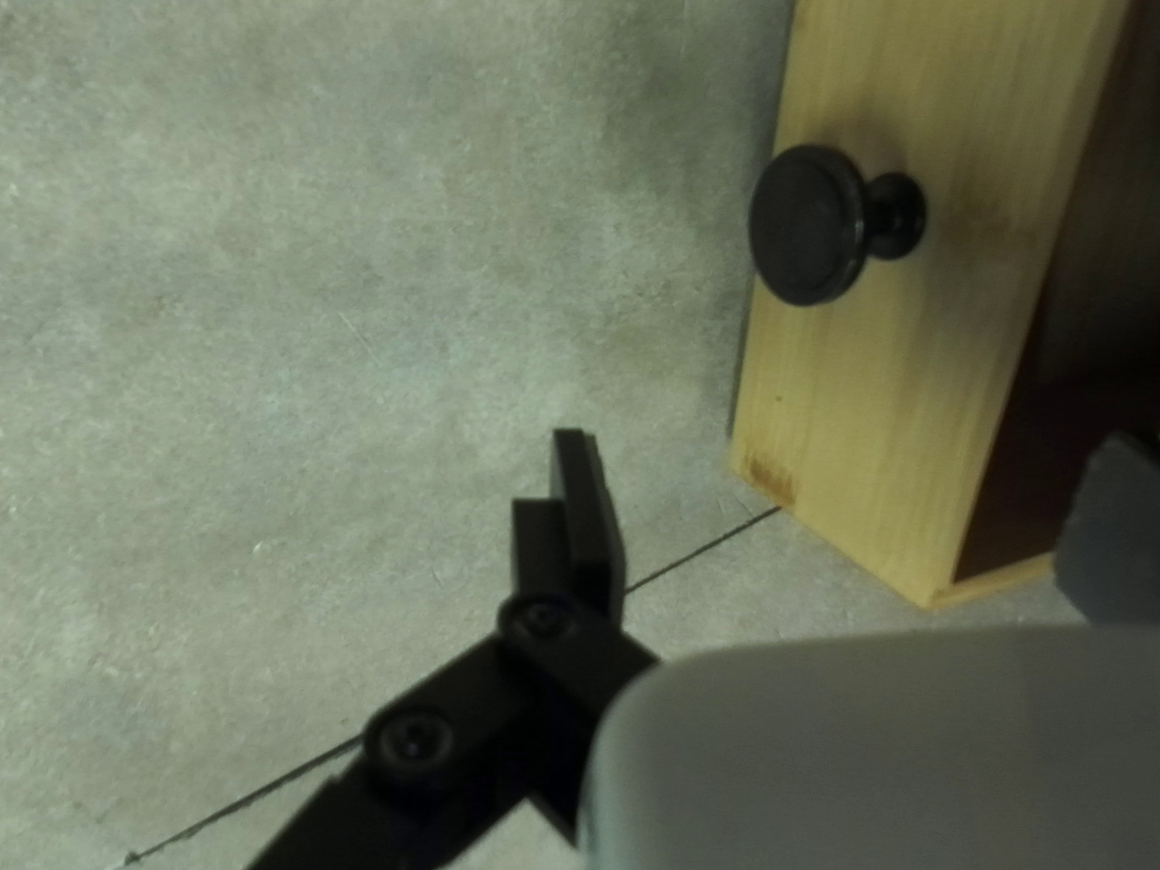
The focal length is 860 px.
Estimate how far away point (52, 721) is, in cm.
20.3
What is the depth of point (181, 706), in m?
0.215
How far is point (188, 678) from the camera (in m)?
0.213
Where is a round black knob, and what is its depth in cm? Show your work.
Pixel: (828, 219)
Edges: (751, 205), (900, 257)
Span in pixels = √((900 − 751)² + (257 − 205)²) = 158 px
Real span ≈ 3.1 cm
Distance from the camera = focal length × real span ÷ span in pixels = 860 × 3.1 ÷ 158 = 16.9 cm
